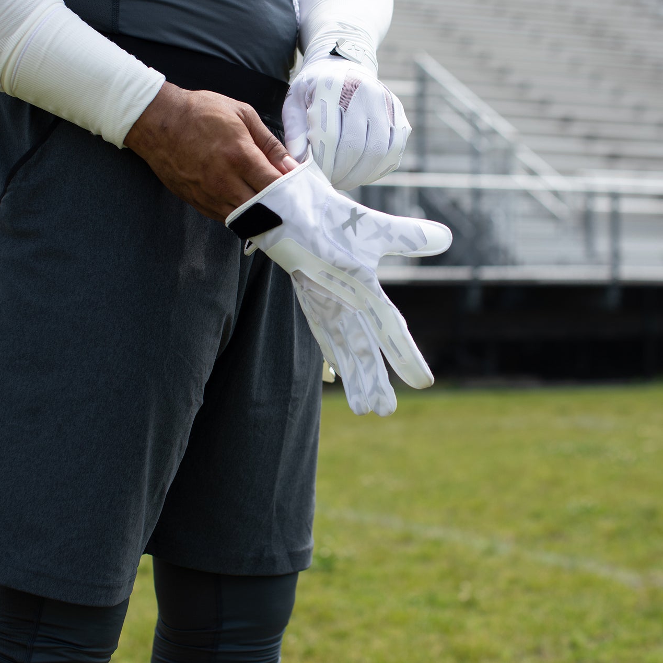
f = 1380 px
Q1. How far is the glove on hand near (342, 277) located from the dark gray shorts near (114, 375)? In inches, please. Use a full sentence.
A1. The glove on hand near (342, 277) and the dark gray shorts near (114, 375) are 7.8 in apart.

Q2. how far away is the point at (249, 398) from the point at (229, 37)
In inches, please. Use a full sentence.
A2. A string stretched from the point at (229, 37) to the point at (249, 398) would measure 12.4 in.

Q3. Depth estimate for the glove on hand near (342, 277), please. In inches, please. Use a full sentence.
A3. Measured from the camera, the glove on hand near (342, 277) is 43.1 in away.

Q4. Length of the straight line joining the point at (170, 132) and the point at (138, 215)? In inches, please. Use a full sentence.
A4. The Euclidean distance from the point at (170, 132) to the point at (138, 215) measures 3.7 in.

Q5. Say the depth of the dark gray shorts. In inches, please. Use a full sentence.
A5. The camera is separated from the dark gray shorts by 43.7 in.

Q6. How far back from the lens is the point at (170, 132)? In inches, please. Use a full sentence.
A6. The camera's distance to the point at (170, 132) comes out to 41.9 in.

